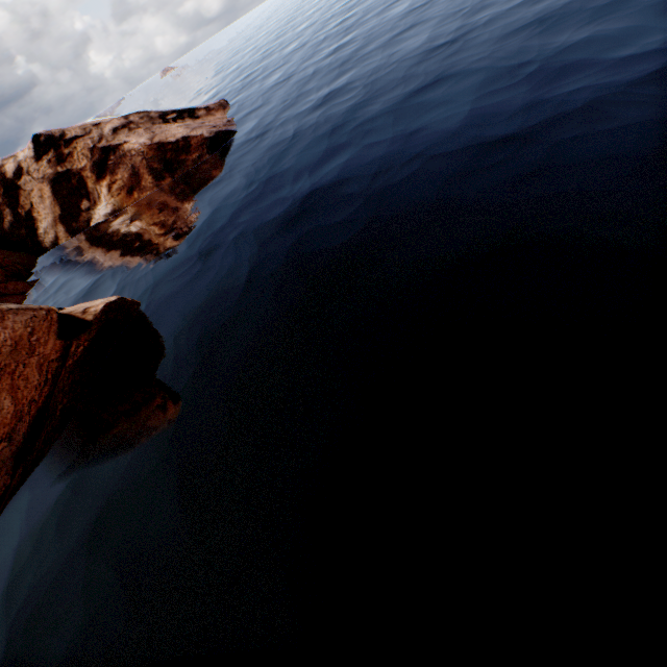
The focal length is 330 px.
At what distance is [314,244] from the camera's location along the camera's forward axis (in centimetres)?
1778

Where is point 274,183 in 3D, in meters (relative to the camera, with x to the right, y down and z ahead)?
(-4.48, -11.37, 25.36)

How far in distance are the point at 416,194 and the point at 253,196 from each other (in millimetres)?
13950

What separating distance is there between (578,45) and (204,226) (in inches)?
1036

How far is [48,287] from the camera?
109 feet

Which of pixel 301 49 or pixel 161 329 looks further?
pixel 301 49

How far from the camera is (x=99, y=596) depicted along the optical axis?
10.4 m

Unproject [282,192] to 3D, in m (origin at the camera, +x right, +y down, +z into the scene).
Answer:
(-3.59, -10.04, 23.72)

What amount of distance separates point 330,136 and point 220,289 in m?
16.6

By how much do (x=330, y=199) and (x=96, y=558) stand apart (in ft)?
64.5

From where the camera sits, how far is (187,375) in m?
15.4

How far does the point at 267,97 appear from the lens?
45.8m

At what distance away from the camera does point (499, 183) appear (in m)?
14.6

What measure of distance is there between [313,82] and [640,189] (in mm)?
40358

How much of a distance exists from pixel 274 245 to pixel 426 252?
9.39 m

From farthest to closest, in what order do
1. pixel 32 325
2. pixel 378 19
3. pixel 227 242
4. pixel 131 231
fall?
pixel 378 19, pixel 131 231, pixel 227 242, pixel 32 325

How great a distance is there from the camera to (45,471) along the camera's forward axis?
50.4ft

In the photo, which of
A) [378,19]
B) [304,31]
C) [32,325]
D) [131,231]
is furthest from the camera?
[304,31]

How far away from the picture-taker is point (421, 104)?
23219mm

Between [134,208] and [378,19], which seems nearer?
[134,208]

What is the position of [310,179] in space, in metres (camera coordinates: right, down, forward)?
(-1.62, -10.65, 23.11)

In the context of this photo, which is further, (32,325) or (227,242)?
(227,242)

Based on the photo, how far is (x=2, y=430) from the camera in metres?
14.2
